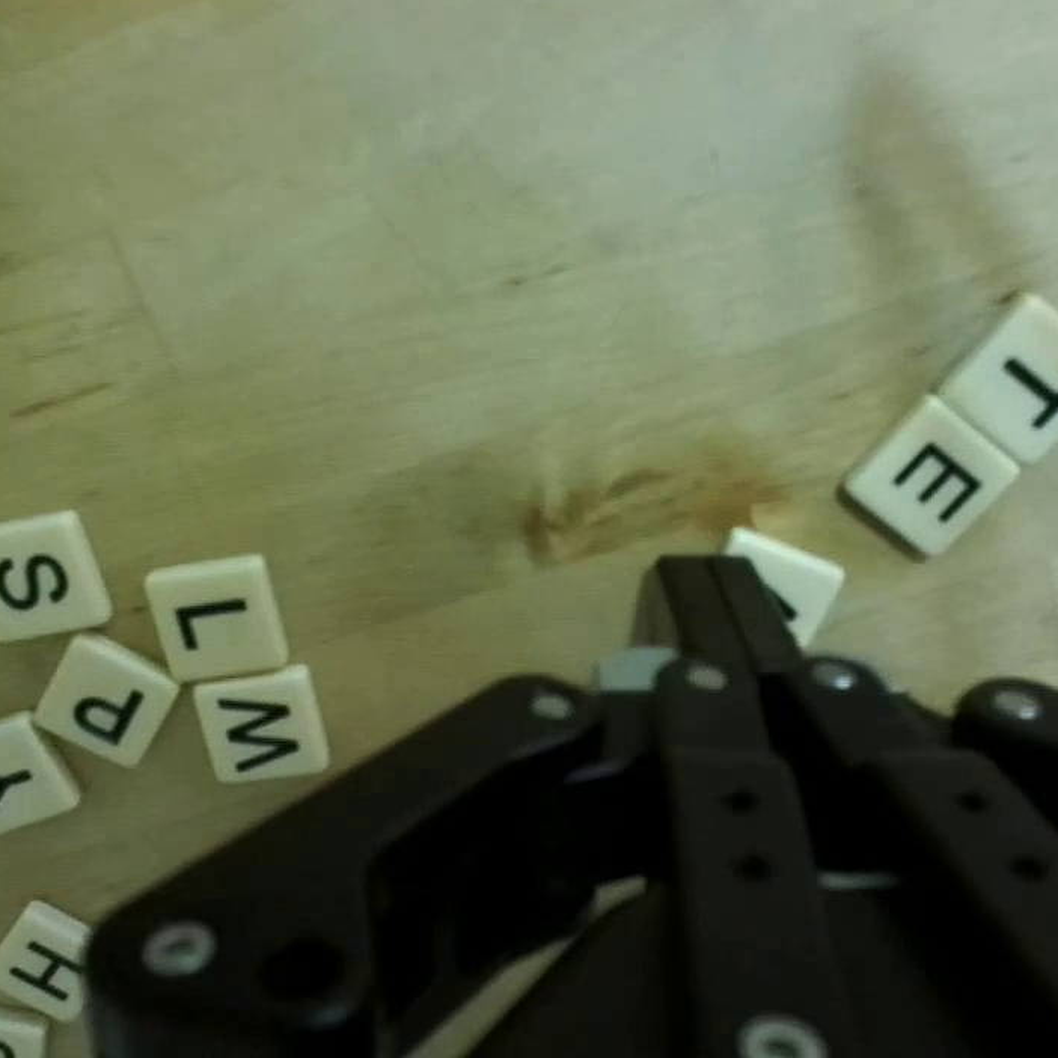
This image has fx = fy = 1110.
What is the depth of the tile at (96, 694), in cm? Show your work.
Actual size: about 1.9 cm
Opposite edges: (54, 673), (160, 727)
Size in pixels = sqrt((160 - 54)^2 + (727 - 673)^2) = 119 px
Depth = focal length * actual size / size in pixels = 1110 * 1.9 / 119 = 17.7 cm
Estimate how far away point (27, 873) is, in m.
0.196
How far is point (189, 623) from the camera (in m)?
0.173
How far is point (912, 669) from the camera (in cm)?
17.9
